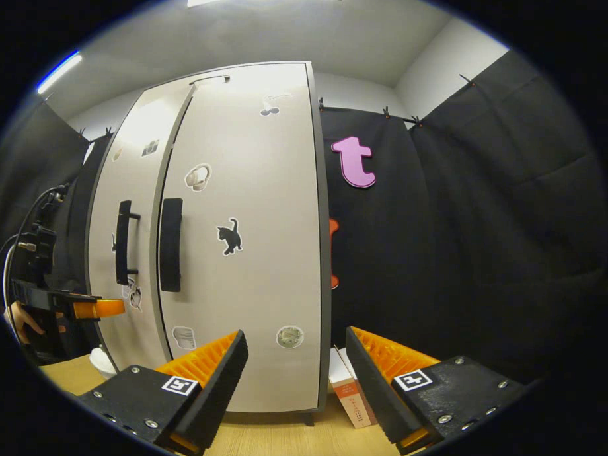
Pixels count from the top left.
how far away is pixel column 234, row 121 from the shoe cabinet at column 238, row 207
Round it. Reply in plain English. -> I'd say 21 centimetres.
Measure the straight-line distance from pixel column 333, row 296 to pixel column 435, row 302. Round it. Reply in plain English. -> Estimated: 49 centimetres.
how far away is pixel column 435, row 302 from the camera in this shot
Round it. Reply in plain English. -> Maybe 75 centimetres.
From this vantage point, how far off is the shoe cabinet at column 238, row 207? Round it. Reply in plain English. -> Around 32 centimetres.
How much distance separates the camera from pixel column 333, row 296? Round it. Reply in plain English. -> 75 centimetres from the camera.
Give me the range from the camera to pixel column 320, row 92. Round it. Reply in plain English. -> It's 147 centimetres away.
